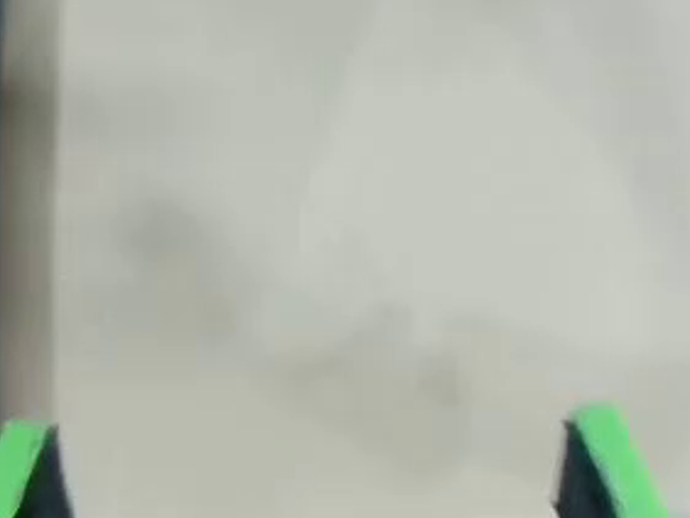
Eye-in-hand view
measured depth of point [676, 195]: 21.9 cm
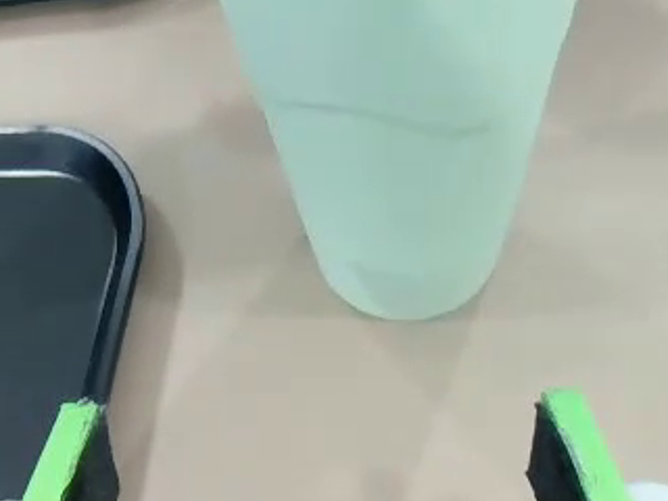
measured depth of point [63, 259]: 27.2 cm
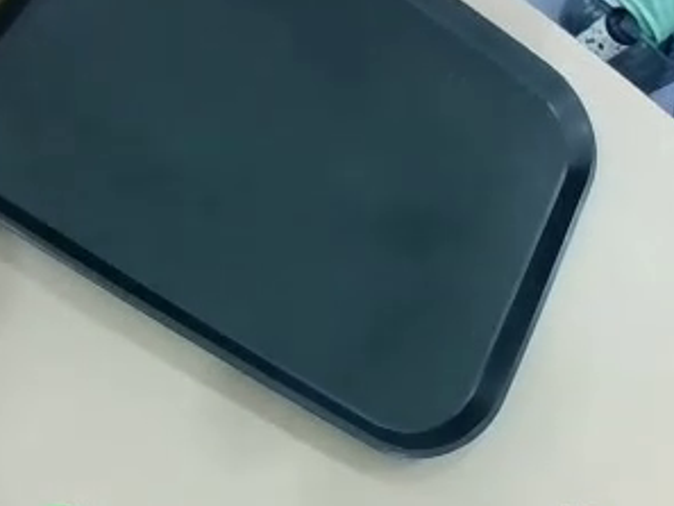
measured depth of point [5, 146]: 39.0 cm
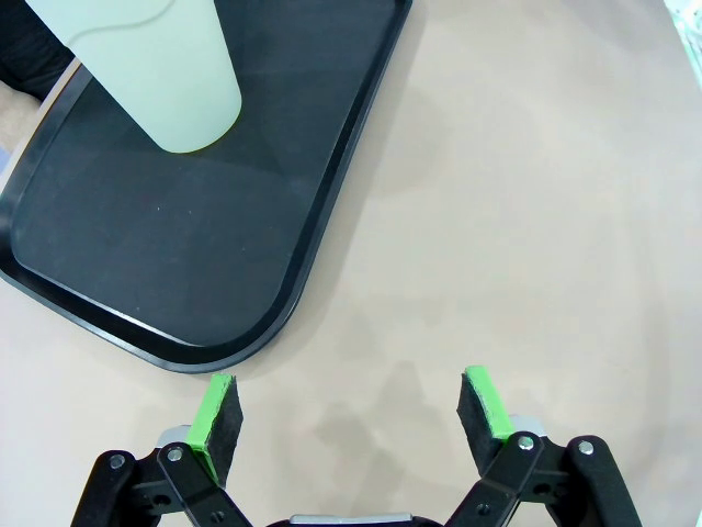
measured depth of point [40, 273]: 21.3 cm
